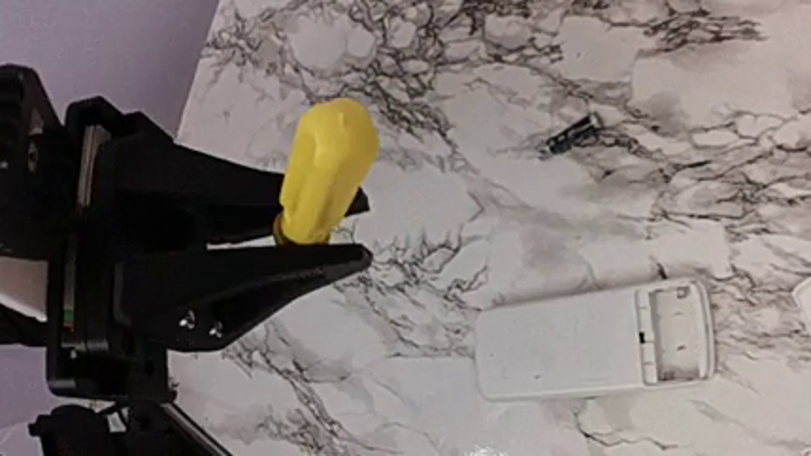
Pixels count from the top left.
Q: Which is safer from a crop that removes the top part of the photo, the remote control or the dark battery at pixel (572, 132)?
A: The remote control.
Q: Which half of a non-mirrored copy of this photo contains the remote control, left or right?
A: Right.
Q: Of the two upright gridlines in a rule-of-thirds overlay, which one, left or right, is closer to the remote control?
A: Right.
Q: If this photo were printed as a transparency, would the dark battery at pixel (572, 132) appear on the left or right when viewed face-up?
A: Right.
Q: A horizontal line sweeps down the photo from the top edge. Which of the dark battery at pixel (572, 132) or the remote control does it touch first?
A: The dark battery.
